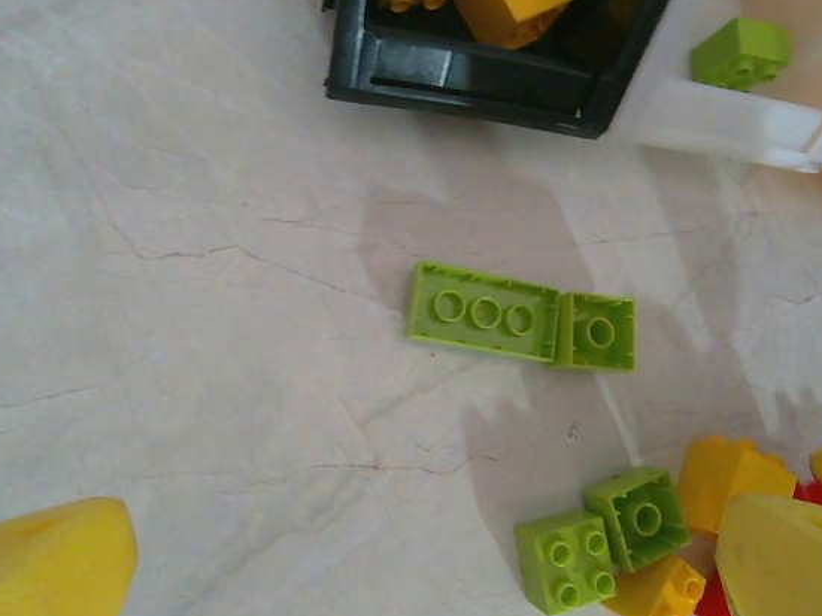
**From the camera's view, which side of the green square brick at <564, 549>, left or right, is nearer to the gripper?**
left

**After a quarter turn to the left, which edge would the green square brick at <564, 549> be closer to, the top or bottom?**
top

